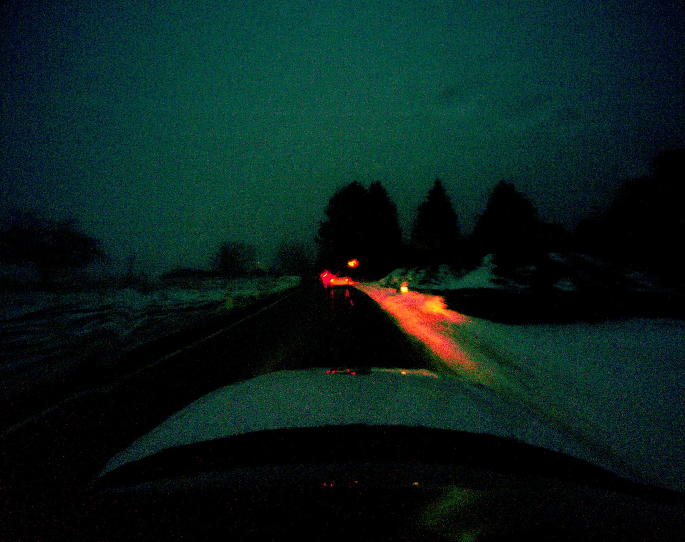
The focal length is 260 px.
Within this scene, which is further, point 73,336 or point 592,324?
point 592,324

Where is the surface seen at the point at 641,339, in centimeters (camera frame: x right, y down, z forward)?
(717, 169, 624)

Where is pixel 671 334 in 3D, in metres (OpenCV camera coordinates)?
(8.50, 1.67, 6.72)

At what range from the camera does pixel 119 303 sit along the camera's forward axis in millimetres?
12484

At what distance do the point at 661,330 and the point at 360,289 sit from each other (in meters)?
14.7

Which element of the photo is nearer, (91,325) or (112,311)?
(91,325)

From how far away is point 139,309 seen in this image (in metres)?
10.9

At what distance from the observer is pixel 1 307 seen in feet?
36.7

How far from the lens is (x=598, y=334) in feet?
22.0

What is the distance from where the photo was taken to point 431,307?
25.0ft

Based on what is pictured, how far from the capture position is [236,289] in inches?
382

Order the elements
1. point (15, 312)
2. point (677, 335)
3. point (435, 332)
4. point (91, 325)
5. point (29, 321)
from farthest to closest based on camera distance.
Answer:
point (15, 312) > point (29, 321) > point (91, 325) > point (677, 335) > point (435, 332)

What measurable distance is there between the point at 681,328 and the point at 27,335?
17.5 meters

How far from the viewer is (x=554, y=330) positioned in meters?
7.03

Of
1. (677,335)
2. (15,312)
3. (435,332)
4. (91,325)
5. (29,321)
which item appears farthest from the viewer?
(15,312)

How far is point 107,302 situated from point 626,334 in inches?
771

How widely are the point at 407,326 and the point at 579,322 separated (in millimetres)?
5580

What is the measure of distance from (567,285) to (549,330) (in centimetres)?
558

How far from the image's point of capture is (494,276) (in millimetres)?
11958

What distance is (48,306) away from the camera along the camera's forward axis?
11.2 metres

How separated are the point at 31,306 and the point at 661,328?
23.7 metres

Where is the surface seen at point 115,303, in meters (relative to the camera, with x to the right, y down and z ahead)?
(-10.91, 1.56, 12.04)
